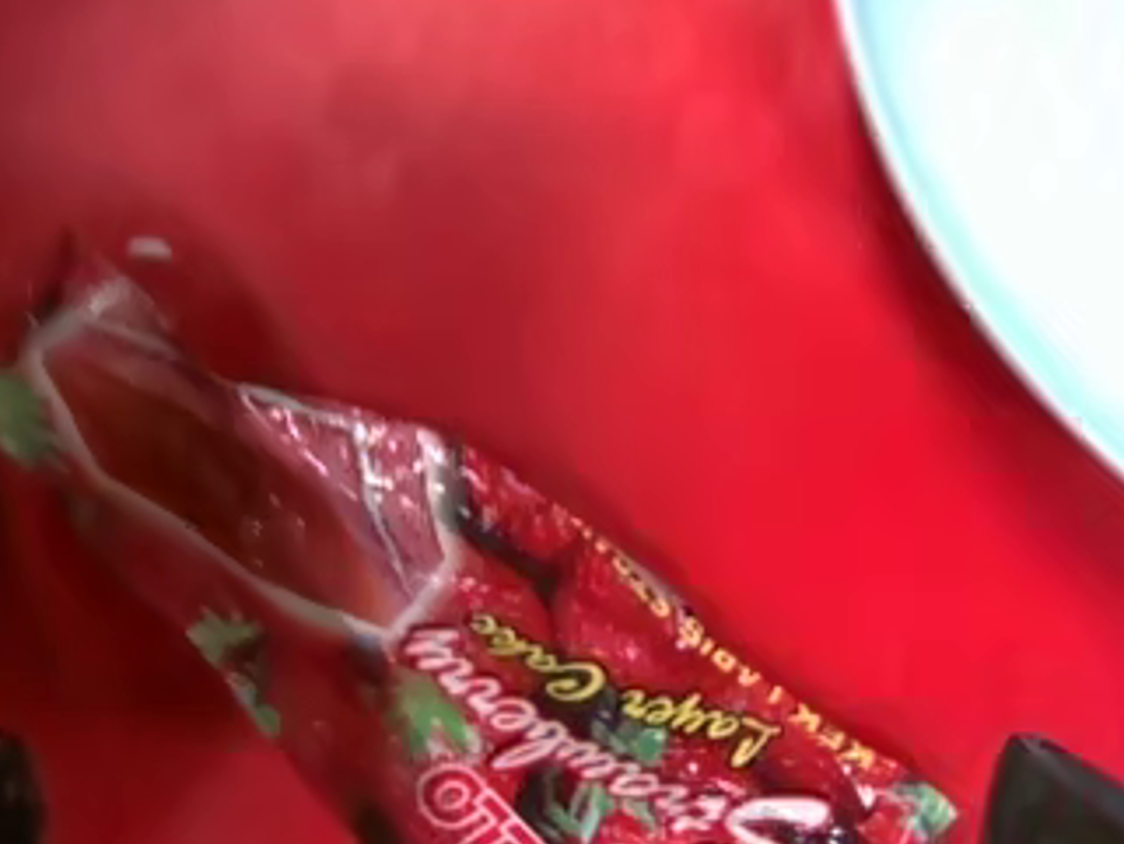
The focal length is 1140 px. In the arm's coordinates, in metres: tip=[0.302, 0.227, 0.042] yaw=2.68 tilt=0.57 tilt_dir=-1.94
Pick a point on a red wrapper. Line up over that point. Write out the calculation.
Red wrapper: pixel (642, 842)
Going straight down, the gripper lands at: (534, 703)
Offset right in the image: about 0.014 m
Offset up in the image: about -0.017 m
Image right, in the arm's axes = (cos(yaw), sin(yaw)) = (cos(2.68), sin(2.68)) = (-0.895, 0.445)
Image up, in the arm's axes = (-sin(yaw), cos(yaw)) = (-0.445, -0.895)
Move = offset right * image right + offset up * image up = 0.014 * (-0.895, 0.445) + (-0.017) * (-0.445, -0.895) = (-0.005, 0.021) m
Goal = tip + move = (0.302, 0.227) + (-0.005, 0.021) = (0.297, 0.248) m
Length of the move = sqrt((-0.005)^2 + 0.021^2) = 0.022 m
Lined up before the move (within 0.02 m)? 0.022 >= 0.02, so no
